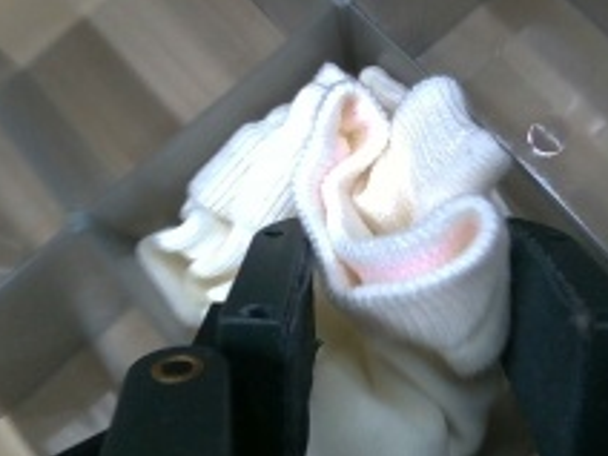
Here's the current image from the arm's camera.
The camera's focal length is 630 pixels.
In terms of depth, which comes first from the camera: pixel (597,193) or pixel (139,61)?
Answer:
pixel (597,193)
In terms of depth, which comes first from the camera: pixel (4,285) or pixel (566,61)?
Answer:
pixel (4,285)
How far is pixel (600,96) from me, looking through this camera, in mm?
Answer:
147 millimeters
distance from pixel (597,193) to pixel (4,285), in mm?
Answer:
125 millimeters
